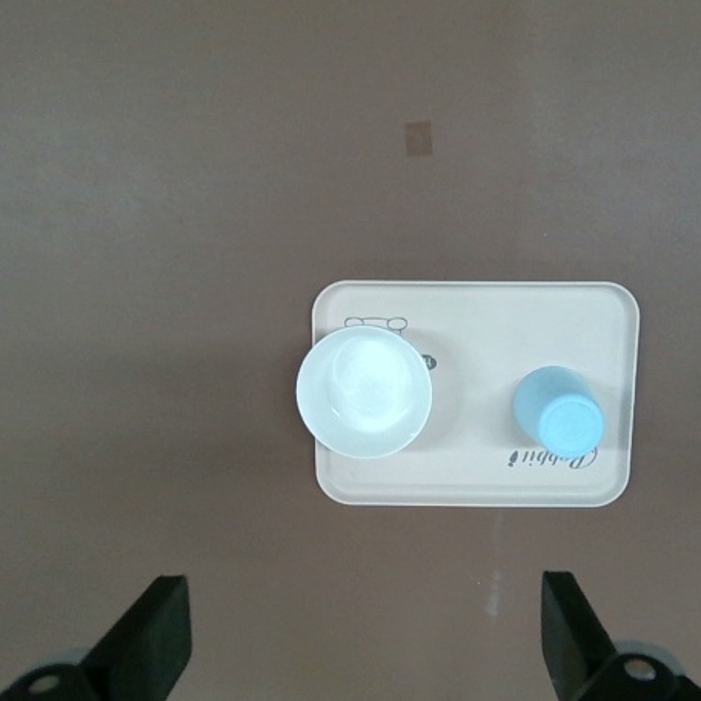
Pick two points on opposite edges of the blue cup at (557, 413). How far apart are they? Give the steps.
Physical span ~ 6.8 cm
Opposite edges: (524, 430), (592, 396)
Apparent span = sqrt((592 - 524)**2 + (430 - 396)**2) = 76 px
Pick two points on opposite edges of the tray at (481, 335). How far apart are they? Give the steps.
Physical span ~ 21.9 cm
Opposite edges: (475, 283), (475, 504)
Apparent span = 504 - 283 = 221 px
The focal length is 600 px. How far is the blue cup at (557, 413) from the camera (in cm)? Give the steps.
Distance = focal length * physical span / apparent span = 600 * 6.8 / 76 = 53.7 cm
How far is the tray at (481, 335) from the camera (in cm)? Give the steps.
Distance = focal length * physical span / apparent span = 600 * 21.9 / 221 = 59.5 cm
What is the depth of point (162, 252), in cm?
56.3
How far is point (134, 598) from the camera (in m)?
0.622
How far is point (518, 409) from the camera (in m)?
0.553
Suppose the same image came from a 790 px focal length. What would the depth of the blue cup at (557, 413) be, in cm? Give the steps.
Distance = focal length * physical span / apparent span = 790 * 6.8 / 76 = 70.7 cm
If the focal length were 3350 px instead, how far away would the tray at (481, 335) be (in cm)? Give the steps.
Distance = focal length * physical span / apparent span = 3350 * 21.9 / 221 = 332.0 cm
